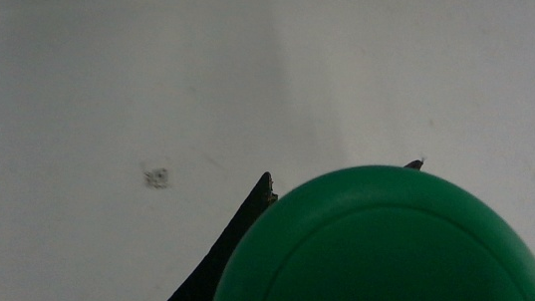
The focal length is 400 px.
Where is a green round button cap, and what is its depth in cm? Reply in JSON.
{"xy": [375, 246], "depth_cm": 6.6}
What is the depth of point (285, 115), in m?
0.26
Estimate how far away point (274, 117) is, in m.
0.26
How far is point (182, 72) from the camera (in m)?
0.28
